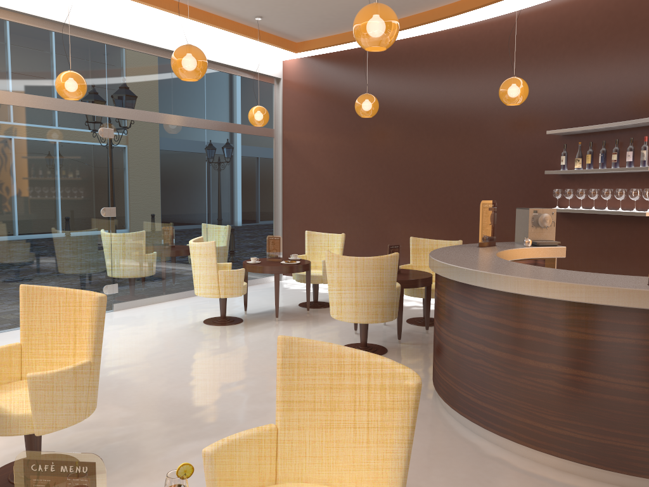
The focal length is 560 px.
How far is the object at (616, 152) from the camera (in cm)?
567.6
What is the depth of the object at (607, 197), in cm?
579.5
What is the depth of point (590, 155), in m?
5.944
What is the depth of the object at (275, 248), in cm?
723.9
